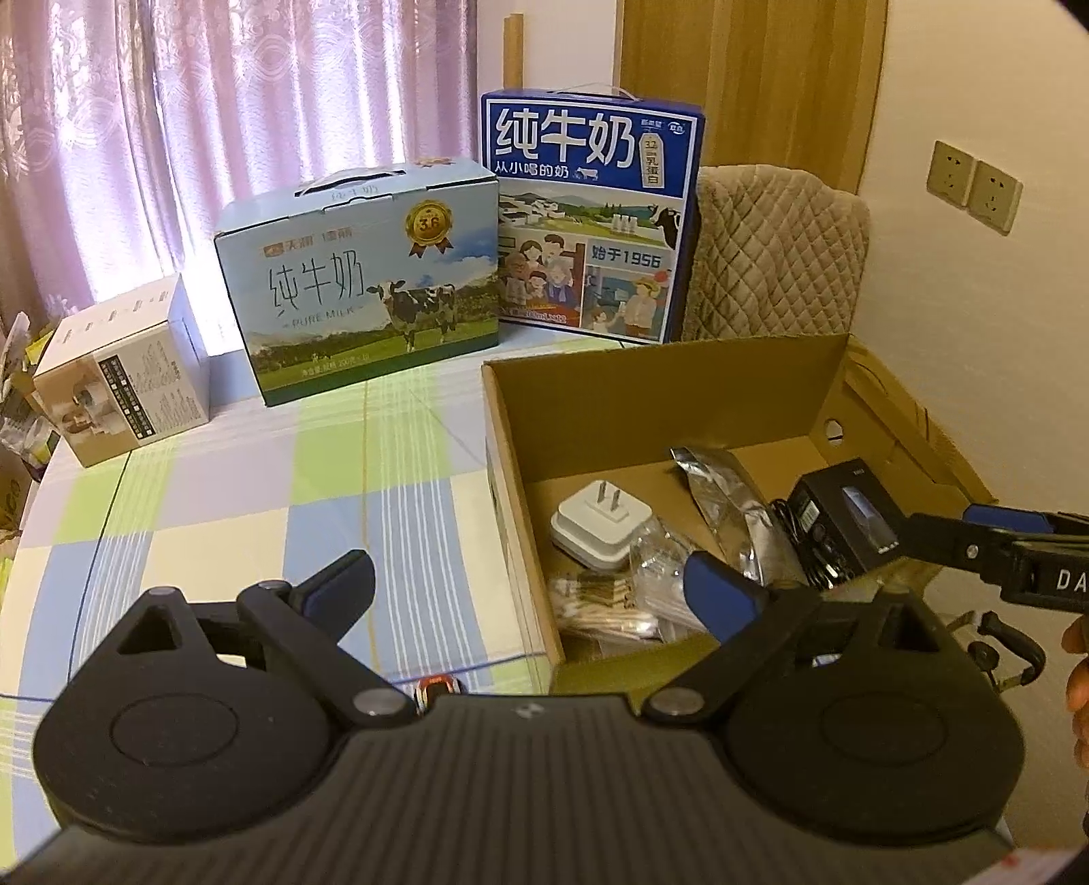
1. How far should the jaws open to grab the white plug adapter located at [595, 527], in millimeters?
around 57 millimeters
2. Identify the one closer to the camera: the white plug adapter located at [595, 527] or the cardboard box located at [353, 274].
the white plug adapter
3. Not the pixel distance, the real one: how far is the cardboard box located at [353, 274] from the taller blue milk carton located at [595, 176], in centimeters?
around 25.7 centimeters
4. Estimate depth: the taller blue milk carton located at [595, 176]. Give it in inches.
around 18.2 inches
